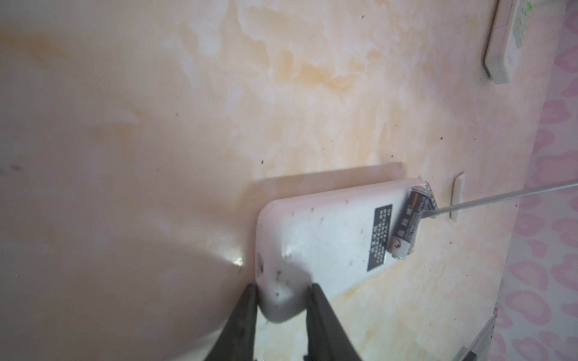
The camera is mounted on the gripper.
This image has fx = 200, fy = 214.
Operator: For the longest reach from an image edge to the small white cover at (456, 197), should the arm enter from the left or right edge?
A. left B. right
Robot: A. left
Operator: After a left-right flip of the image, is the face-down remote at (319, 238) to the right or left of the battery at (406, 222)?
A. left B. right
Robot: B. right
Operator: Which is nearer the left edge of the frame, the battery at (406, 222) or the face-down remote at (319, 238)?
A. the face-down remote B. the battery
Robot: A. the face-down remote
